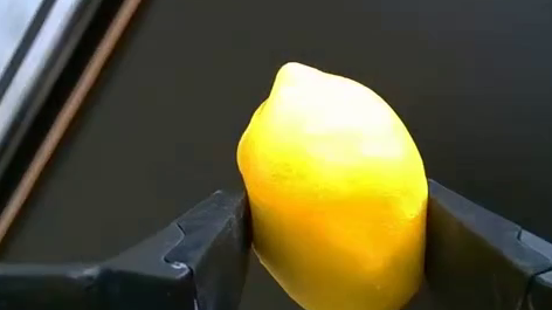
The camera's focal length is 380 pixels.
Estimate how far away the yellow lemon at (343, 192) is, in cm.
9.4
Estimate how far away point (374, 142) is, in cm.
8.9
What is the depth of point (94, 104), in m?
0.273
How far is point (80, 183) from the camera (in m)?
0.270
